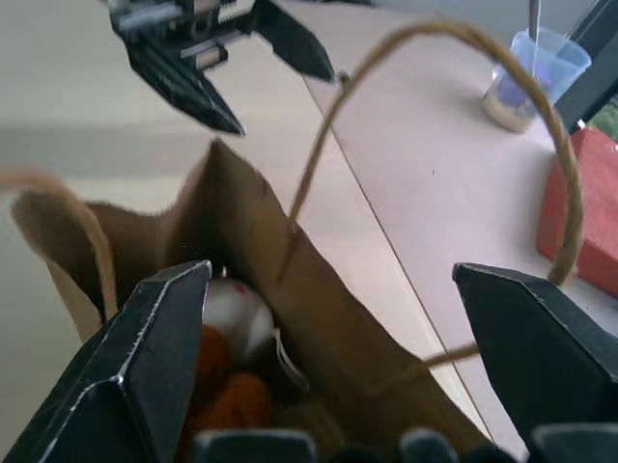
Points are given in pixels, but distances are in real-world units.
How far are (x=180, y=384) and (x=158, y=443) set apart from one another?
0.49 inches

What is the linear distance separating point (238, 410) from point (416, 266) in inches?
8.71

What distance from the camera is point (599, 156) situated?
444 millimetres

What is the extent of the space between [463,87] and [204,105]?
20.12 inches

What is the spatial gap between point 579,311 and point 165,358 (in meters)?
0.08

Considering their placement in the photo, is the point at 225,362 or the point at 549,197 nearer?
the point at 225,362

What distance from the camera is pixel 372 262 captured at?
33.5cm

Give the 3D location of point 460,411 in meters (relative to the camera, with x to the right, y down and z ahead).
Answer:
(0.061, 0.070, 0.147)

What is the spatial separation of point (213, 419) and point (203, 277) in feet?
0.34

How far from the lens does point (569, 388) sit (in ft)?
0.21

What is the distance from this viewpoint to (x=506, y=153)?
494 millimetres

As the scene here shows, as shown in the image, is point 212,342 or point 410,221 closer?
point 212,342

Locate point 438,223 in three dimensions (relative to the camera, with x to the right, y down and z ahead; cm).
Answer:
(13.6, -0.8, 38.5)

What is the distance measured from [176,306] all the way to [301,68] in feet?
0.65

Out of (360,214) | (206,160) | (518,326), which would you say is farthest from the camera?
(360,214)

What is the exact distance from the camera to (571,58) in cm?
51.5

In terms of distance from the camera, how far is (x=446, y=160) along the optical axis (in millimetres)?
450

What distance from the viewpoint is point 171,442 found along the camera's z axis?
2.74 inches

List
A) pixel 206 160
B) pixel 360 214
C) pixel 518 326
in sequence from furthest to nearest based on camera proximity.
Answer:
pixel 360 214 → pixel 206 160 → pixel 518 326

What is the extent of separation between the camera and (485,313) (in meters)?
0.09

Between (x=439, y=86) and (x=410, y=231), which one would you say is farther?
(x=439, y=86)

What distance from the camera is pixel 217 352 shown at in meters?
0.18

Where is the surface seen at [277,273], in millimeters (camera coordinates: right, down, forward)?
(-13, 21, 191)
